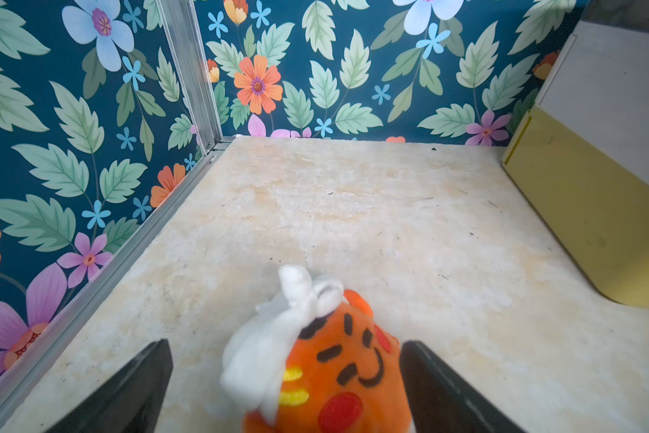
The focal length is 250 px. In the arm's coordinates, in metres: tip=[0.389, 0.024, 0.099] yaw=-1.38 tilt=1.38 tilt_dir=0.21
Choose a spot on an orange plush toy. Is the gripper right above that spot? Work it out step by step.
Orange plush toy: at (338, 365)
Spot straight below the gripper: (295, 388)
Error right in the picture ≈ 0.021 m
Error up in the picture ≈ 0.008 m
Picture right, in the arm's axes = (cos(yaw), sin(yaw)) = (cos(-1.38), sin(-1.38)) = (0.190, -0.982)
Picture up, in the arm's axes = (-sin(yaw), cos(yaw)) = (0.982, 0.190)
Move = error right · picture right + error up · picture up = 0.021 · (0.190, -0.982) + 0.008 · (0.982, 0.190) = (0.012, -0.019) m
New position = tip + move = (0.389, 0.024) + (0.012, -0.019) = (0.401, 0.005) m
Distance to move = √(0.012² + (-0.019)²) = 0.022 m
Lined up (within 0.02 m)? 0.022 ≥ 0.02, so no
